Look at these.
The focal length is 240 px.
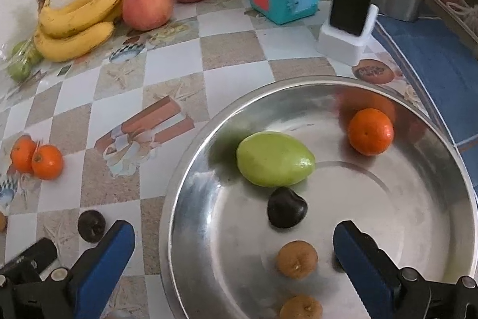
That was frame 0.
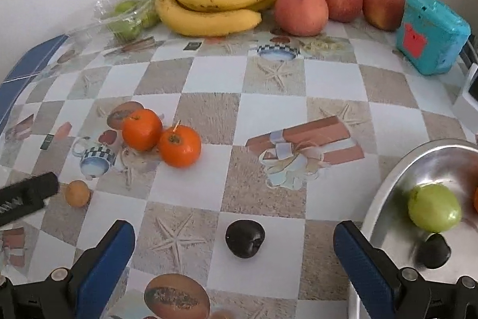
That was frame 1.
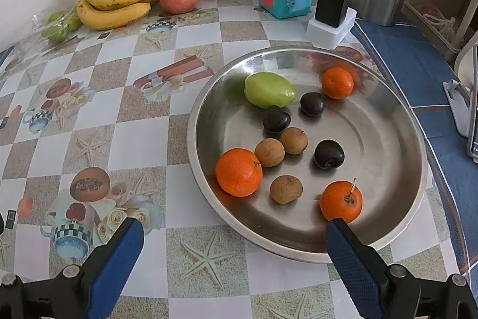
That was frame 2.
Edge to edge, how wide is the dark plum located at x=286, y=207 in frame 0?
2.7 cm
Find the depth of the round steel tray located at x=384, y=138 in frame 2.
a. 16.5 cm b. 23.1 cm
b. 23.1 cm
